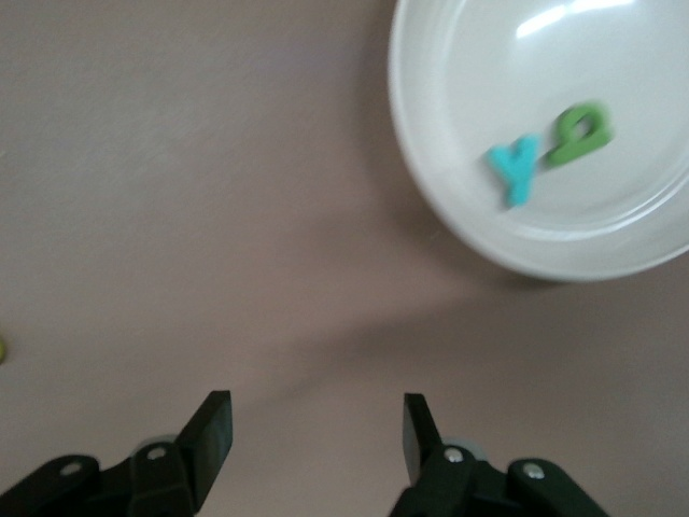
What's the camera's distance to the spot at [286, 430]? Estimated at 250 millimetres.
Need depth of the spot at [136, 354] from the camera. 237 millimetres from the camera.
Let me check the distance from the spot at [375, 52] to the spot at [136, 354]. About 210 millimetres.
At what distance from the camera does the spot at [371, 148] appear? Maybe 216 millimetres.
